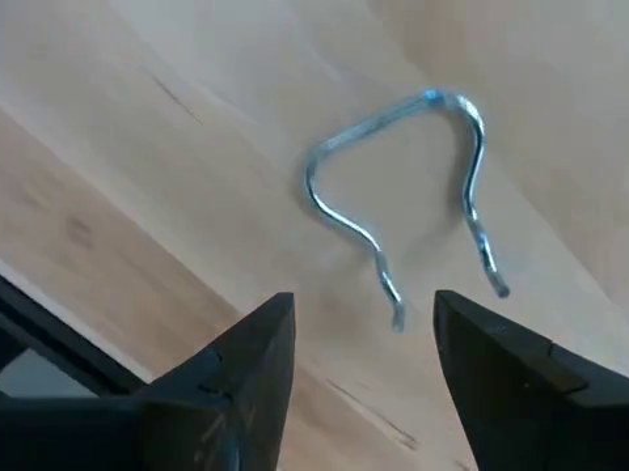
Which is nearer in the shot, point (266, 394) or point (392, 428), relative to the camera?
point (266, 394)

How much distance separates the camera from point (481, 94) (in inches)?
3.89

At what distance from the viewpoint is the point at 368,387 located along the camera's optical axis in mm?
143

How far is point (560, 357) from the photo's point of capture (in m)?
0.067

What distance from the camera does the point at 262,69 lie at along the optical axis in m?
0.104

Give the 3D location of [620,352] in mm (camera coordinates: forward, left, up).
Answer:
(123, -92, -35)

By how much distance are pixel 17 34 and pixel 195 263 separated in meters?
0.075

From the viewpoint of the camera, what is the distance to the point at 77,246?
135 millimetres

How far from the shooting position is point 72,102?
0.376 ft

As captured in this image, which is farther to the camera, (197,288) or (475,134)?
(197,288)

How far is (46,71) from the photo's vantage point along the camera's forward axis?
0.112m

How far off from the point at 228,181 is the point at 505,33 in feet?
0.252

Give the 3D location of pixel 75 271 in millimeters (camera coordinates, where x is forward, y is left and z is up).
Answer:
(139, 78, -12)

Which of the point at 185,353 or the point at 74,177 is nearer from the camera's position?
the point at 74,177

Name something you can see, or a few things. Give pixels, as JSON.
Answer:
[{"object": "bent silver wire hook", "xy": [469, 198]}]

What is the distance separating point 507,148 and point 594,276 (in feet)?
0.150

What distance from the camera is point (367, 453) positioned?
0.157 meters

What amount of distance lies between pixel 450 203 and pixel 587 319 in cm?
5.6
